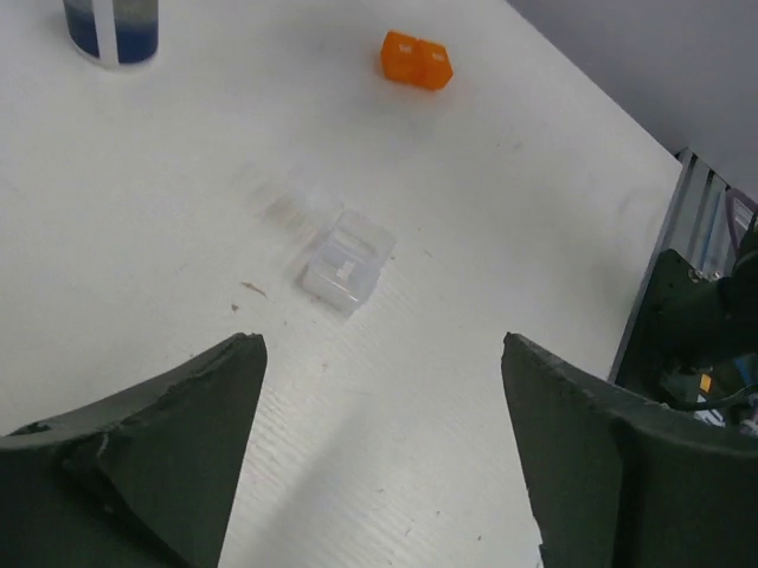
Estimate how far from the lens the bottle is.
[A] 38.2 cm [B] 27.0 cm [C] 54.1 cm
B

For the orange two-cell box, is its width over 1.7 cm?
[A] Yes [B] No
A

Along whichever side is longest, how long is the orange two-cell box?
[A] 6.3 cm [B] 3.2 cm [C] 1.7 cm [D] 0.9 cm
A

Find the distance between the orange two-cell box at pixel (417, 62) and the bottle at pixel (114, 32).
[A] 47.3 cm [B] 22.5 cm
B

